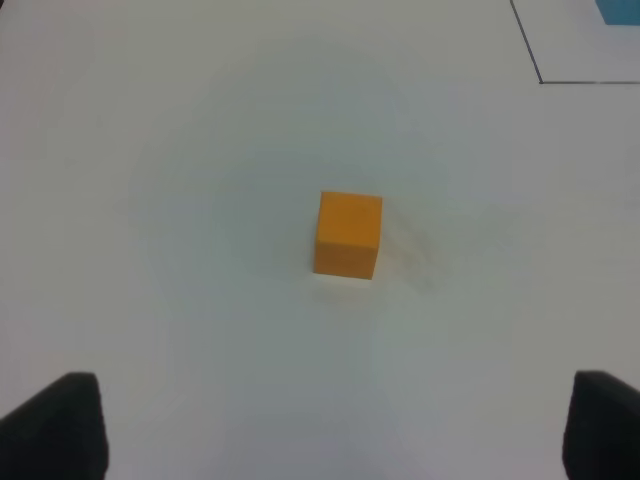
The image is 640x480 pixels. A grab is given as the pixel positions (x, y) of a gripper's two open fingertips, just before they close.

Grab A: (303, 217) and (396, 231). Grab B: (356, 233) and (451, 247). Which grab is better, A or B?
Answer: A

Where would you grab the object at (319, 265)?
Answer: [[301, 238], [394, 249]]

